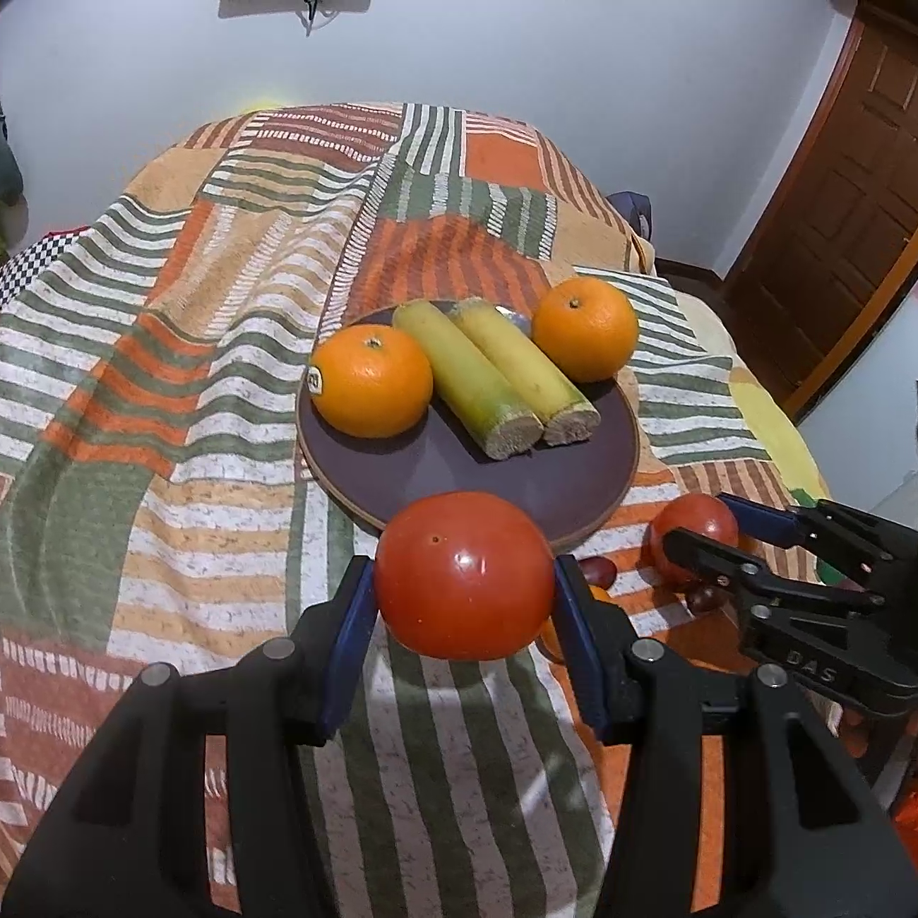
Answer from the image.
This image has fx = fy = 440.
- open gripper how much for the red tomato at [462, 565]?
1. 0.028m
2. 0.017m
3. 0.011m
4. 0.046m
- 4
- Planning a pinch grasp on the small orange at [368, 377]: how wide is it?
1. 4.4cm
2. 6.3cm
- 2
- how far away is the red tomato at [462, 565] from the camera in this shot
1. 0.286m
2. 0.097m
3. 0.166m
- 2
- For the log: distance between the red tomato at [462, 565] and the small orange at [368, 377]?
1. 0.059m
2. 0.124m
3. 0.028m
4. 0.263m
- 2
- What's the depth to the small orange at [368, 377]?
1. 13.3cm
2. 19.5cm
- 2
